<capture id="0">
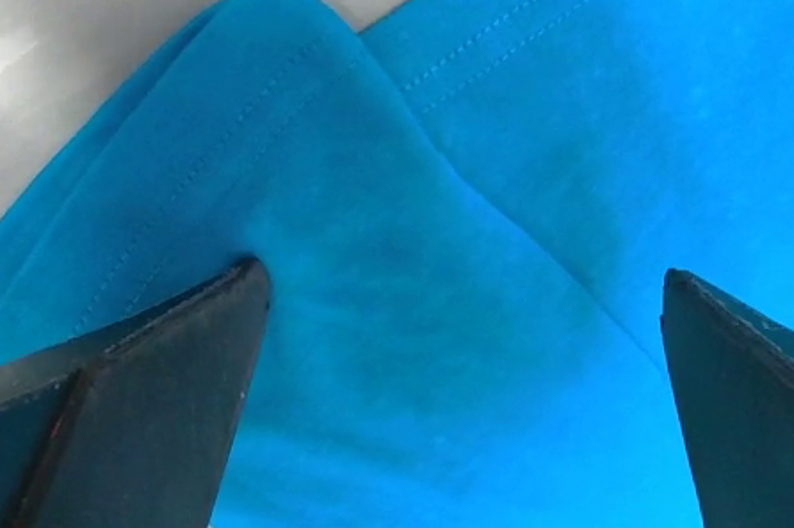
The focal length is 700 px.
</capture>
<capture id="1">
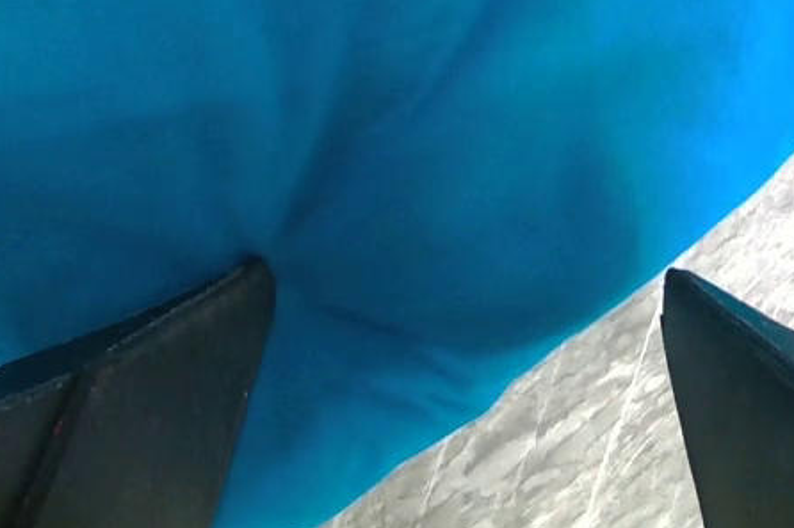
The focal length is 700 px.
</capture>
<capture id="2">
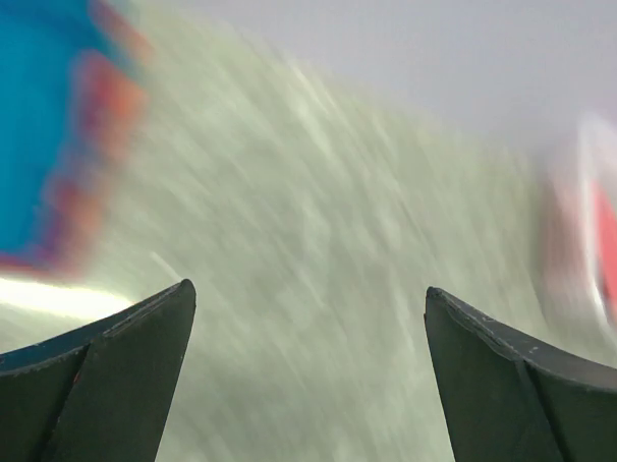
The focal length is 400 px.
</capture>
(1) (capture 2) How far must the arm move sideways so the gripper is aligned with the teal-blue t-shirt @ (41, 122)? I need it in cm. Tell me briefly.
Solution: About 23.9 cm to the left.
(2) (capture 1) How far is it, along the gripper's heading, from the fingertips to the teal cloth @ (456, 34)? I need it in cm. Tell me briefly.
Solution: The teal cloth @ (456, 34): 4.7 cm.
